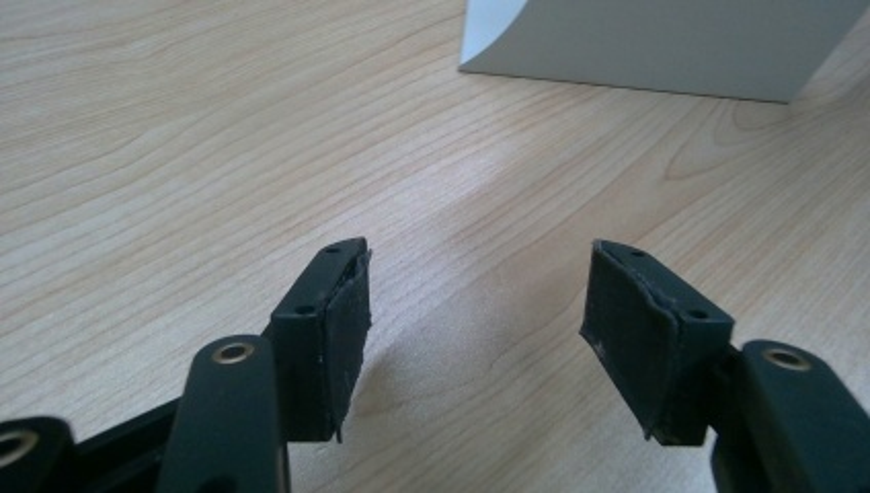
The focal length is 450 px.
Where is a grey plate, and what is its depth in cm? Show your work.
Pixel: (659, 42)
Opposite edges: (460, 52), (832, 52)
Span in pixels = 832 - 460 = 372 px
Actual span ≈ 13.9 cm
Distance from the camera = focal length * actual span / span in pixels = 450 * 13.9 / 372 = 16.8 cm
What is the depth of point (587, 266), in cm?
13.3
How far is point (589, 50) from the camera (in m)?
0.174
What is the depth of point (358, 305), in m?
0.089
